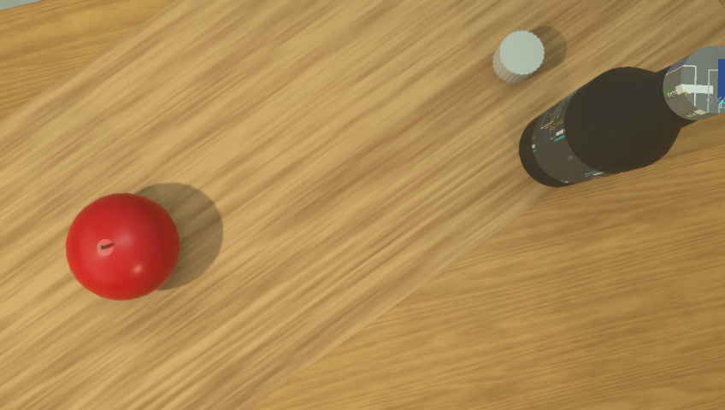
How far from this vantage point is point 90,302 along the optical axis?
51.1 cm

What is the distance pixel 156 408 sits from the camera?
50.7cm

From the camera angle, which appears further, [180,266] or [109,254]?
[180,266]

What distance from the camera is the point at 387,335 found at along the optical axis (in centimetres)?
51.2

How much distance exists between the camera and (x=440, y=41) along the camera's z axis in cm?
52.2

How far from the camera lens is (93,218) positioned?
0.45 meters

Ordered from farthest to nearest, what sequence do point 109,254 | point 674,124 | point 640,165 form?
point 109,254
point 640,165
point 674,124

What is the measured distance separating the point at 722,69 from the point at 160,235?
353 millimetres

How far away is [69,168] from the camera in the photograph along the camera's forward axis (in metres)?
0.52

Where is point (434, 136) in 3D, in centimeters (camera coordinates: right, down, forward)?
(5.7, -5.4, 51.9)

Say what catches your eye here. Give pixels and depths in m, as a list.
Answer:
- cap [518,56]: 0.495 m

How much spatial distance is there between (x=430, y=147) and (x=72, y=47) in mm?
294

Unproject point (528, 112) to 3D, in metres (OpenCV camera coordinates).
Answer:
(0.131, -0.073, 0.520)

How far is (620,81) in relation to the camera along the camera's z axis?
0.36m

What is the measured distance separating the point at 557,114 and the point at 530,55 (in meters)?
0.09

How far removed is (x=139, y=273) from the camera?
450 millimetres

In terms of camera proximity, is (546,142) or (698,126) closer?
(546,142)

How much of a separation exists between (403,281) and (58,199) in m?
0.28
